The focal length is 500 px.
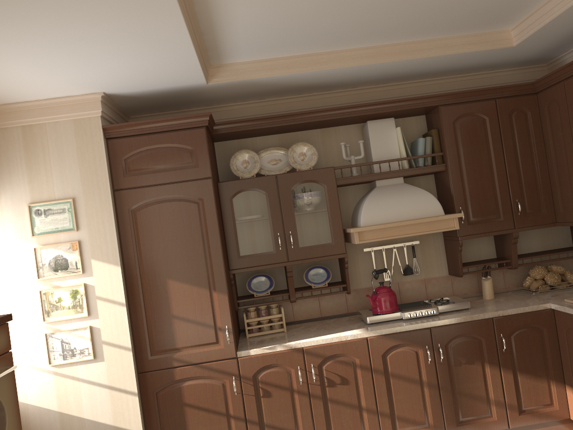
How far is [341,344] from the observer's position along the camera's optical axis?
10.1 feet

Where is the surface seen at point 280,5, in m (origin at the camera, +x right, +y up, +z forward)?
(-0.03, 1.00, 2.36)

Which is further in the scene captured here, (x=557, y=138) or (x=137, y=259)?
(x=557, y=138)

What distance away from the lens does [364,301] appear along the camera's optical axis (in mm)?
3682

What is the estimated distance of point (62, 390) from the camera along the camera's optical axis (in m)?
2.93

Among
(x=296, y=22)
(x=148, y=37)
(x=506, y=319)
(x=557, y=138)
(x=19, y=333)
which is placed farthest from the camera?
(x=557, y=138)

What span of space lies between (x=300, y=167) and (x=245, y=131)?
450 mm

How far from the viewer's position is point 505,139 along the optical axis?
11.4ft

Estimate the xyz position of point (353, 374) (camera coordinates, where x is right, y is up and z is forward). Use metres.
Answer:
(0.41, -0.99, 3.07)

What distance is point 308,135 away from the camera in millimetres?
3703

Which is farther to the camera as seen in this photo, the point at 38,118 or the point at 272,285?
the point at 272,285

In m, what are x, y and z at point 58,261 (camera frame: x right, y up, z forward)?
(-1.36, -0.28, 2.95)

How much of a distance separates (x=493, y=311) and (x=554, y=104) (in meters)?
1.44

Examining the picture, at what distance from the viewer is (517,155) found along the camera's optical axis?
3485 mm

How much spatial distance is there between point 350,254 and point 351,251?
2cm

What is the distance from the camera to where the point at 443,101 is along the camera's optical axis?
3444mm

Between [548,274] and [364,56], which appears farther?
[548,274]

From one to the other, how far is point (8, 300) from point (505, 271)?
3395 millimetres

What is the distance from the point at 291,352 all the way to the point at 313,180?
1141 mm

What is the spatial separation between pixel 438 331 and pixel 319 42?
6.27 ft

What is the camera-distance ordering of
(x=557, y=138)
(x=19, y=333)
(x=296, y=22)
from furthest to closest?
(x=557, y=138) > (x=19, y=333) > (x=296, y=22)

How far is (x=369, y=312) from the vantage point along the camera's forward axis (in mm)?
3419

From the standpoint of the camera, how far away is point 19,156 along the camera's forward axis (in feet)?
9.70
